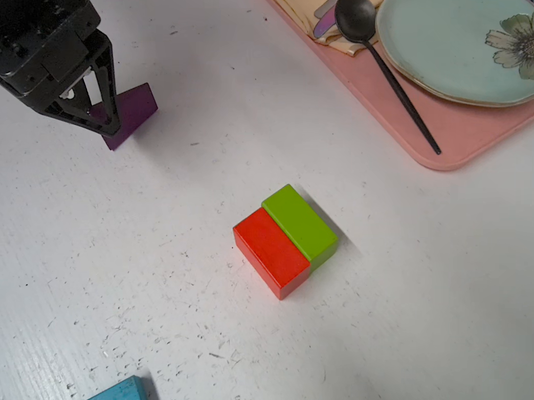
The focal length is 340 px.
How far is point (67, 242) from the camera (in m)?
0.287
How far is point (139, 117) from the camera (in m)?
0.334
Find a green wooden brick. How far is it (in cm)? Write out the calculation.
Pixel: (315, 239)
Edge pixels: (277, 192), (328, 258)
Span in pixels = sqrt((328 - 277)^2 + (258 - 192)^2) = 83 px
Actual span ≈ 6.4 cm
Distance = focal length * actual span / span in pixels = 340 * 6.4 / 83 = 26.2 cm
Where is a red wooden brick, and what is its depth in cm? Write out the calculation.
Pixel: (274, 256)
Edge pixels: (253, 267), (289, 238)
Span in pixels = sqrt((289 - 253)^2 + (267 - 238)^2) = 46 px
Actual span ≈ 3.3 cm
Distance = focal length * actual span / span in pixels = 340 * 3.3 / 46 = 24.4 cm
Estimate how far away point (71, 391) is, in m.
0.240
